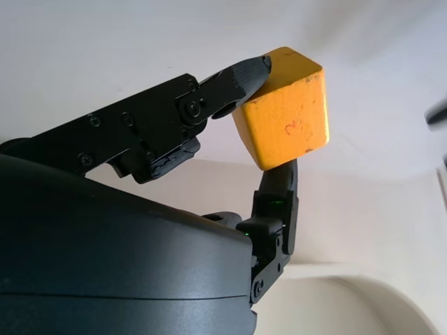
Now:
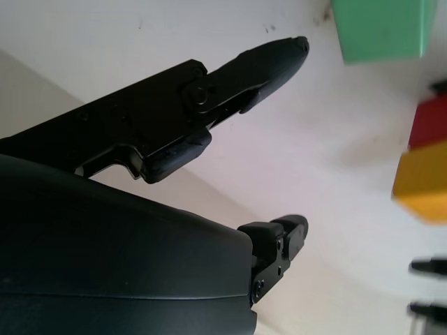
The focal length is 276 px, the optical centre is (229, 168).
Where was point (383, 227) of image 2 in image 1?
[388, 118]
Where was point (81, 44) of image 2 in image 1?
out of view
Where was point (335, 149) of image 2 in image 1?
[305, 40]
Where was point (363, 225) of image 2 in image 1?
[366, 126]
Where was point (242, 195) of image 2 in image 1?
[228, 154]
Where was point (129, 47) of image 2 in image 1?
out of view
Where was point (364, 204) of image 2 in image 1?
[360, 99]
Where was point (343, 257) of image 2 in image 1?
[355, 172]
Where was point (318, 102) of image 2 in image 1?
out of view
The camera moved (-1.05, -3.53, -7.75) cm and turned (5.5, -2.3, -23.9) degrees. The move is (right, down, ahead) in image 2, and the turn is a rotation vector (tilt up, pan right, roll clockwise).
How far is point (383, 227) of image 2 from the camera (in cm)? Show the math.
Match in image 1: (388, 118)
Lens distortion: small
Without the rotation = (388, 118) rotated by (-5.5, 2.3, 23.9) degrees = (404, 216)
Disparity in x = 404 - 383 = 21 px
Pixels from centre = 404 - 229 = 175 px
Depth = (focal length × move right - pixels from centre × move ahead) / disparity = (276 × (-1.05) - 175 × (-7.75)) / 21 = (-289.8 - (-1356.25)) / 21 = 1066.45 / 21 = 50.8 cm
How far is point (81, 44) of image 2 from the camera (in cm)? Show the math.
Match in image 1: out of view, so can't triangulate
Depth by eye ≈ 39.8 cm
